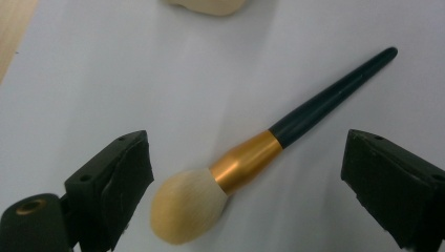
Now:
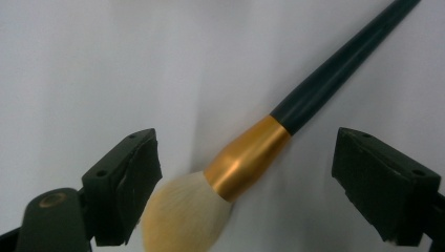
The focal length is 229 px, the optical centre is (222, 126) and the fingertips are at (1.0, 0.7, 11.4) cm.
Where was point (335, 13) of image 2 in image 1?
[328, 60]
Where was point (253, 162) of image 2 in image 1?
[250, 164]
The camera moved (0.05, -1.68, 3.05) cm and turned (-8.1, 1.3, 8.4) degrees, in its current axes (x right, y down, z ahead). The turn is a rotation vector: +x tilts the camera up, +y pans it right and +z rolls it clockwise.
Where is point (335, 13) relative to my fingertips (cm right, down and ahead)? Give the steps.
Match in image 1: (328, 60)
Lens distortion: small
Corrected for the turn = (328, 60) rotated by (8.1, -1.3, -8.4) degrees = (314, 9)
Parallax in x = 314 − 335 = -21 px
Pixels from centre = 314 − 222 = 92 px
Depth = (focal length × move right − pixels from centre × move ahead) ÷ parallax = (229 × 0.05 − 92 × 3.05) ÷ (-21) = (11.45 − 280.6) ÷ (-21) = -269.15 ÷ (-21) = 12.8 cm
Right of the camera = (x − centre x) × depth ÷ focal length = (335 − 222) × 12.8 ÷ 229 = 6.3 cm
Down from the camera = (y − centre y) × depth ÷ focal length = (13 − 126) × 12.8 ÷ 229 = -6.3 cm
From the fingertips = (right, down, depth) − fingertips = (6.3, -6.3, 12.8) − (1.0, 0.7, 11.4) = (5.3, -7.0, 1.4) cm
Between the fingers? no
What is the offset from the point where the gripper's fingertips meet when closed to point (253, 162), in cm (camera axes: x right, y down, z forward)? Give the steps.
Match in image 1: (250, 164)
Lens distortion: small
Corrected for the turn = (250, 164) rotated by (8.1, -1.3, -8.4) degrees = (247, 127)
Parallax in y = 127 − 162 = -35 px
Pixels from centre = 127 − 126 = 1 px
Depth = (focal length × move down − pixels from centre × move ahead) ÷ parallax = (229 × (-1.68) − 1 × 3.05) ÷ (-35) = (-384.72 − 3.05) ÷ (-35) = -387.77 ÷ (-35) = 11.1 cm
Right of the camera = (x − centre x) × depth ÷ focal length = (253 − 222) × 11.1 ÷ 229 = 1.5 cm
Down from the camera = (y − centre y) × depth ÷ focal length = (162 − 126) × 11.1 ÷ 229 = 1.7 cm
From the fingertips = (right, down, depth) − fingertips = (1.5, 1.7, 11.1) − (1.0, 0.7, 11.4) = (0.5, 1.0, -0.3) cm
Between the fingers? yes
